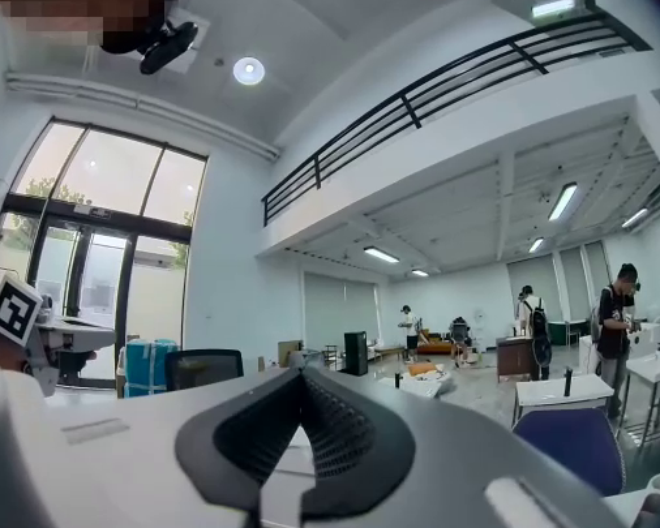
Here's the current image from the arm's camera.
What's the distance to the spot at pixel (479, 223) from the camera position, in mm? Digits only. 2975
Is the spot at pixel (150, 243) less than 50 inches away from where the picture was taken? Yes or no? no
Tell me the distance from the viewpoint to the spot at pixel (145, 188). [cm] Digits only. 243.7
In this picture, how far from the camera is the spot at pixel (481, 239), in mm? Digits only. 3586
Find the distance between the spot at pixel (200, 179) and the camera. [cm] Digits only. 317.5
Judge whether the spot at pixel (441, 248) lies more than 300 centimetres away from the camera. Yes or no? yes
